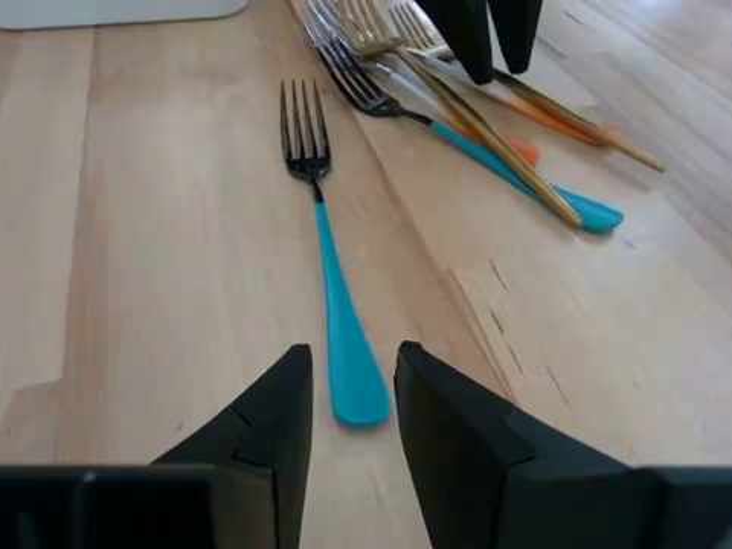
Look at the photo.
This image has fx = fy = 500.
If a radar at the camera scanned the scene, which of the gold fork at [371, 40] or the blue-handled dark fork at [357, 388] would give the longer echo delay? The gold fork
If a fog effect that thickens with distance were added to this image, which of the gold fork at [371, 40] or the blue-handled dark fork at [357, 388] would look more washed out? The gold fork
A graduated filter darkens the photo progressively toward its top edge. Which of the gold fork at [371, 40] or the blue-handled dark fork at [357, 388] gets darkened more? The gold fork
